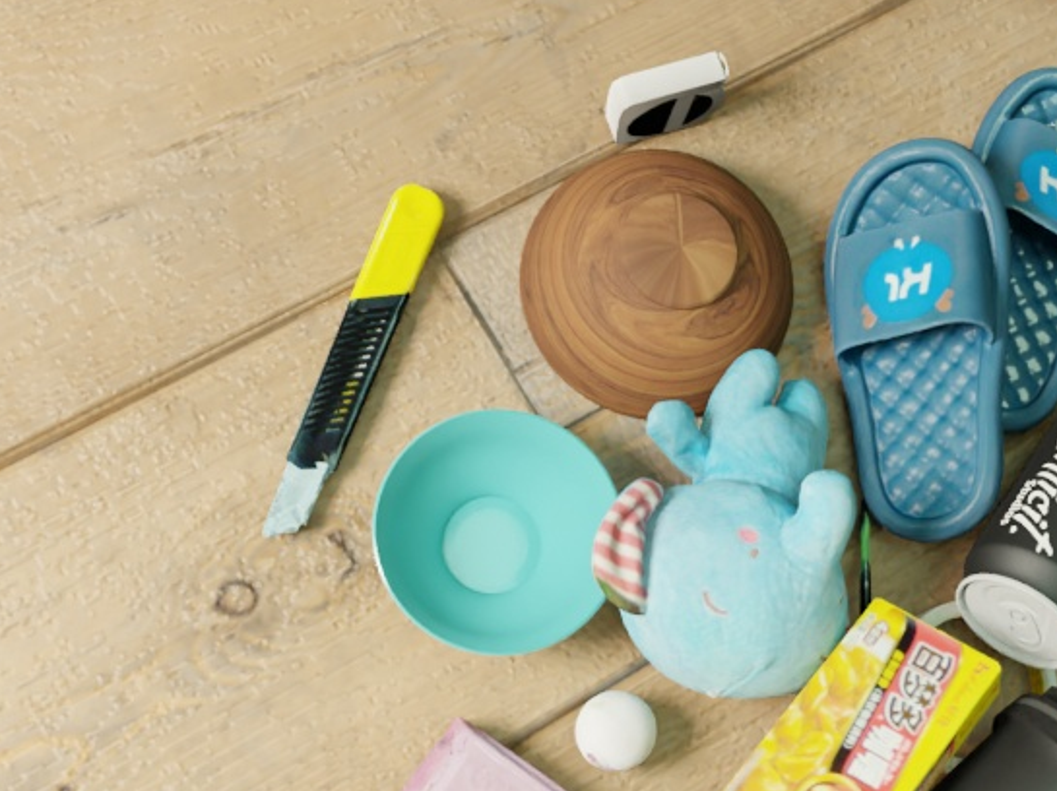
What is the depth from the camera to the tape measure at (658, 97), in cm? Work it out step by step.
Edges: (604, 115), (729, 77)
Physical size across the view ≈ 6.9 cm
Size in the image = √((729 - 604)² + (115 - 77)²) = 131 px
Focal length ≈ 1780 px
Distance = focal length · physical size / size in the image = 1780 · 6.9 / 131 = 93.8 cm
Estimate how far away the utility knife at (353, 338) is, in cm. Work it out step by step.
Edges: (427, 188), (277, 536)
Physical size across the view ≈ 19.1 cm
Size in the image = √((427 - 277)² + (536 - 188)²) = 379 px
Distance = focal length · physical size / size in the image = 1780 · 19.1 / 379 = 89.7 cm
